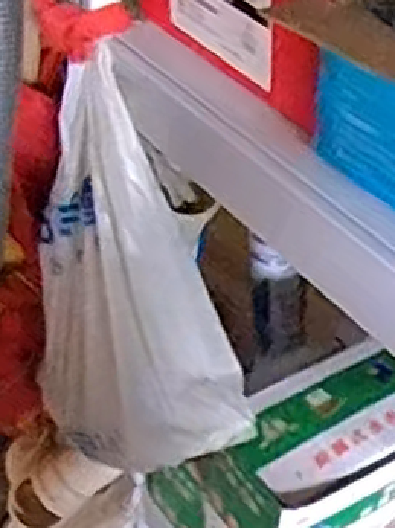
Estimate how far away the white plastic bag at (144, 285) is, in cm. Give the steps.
Opposite edges: (68, 75), (214, 452)
Real span: about 28.7 cm
Span in pixels = sqrt((214 - 68)^2 + (452 - 75)^2) = 404 px
Focal length: about 970 px
Distance from the camera = focal length * real span / span in pixels = 970 * 28.7 / 404 = 68.9 cm
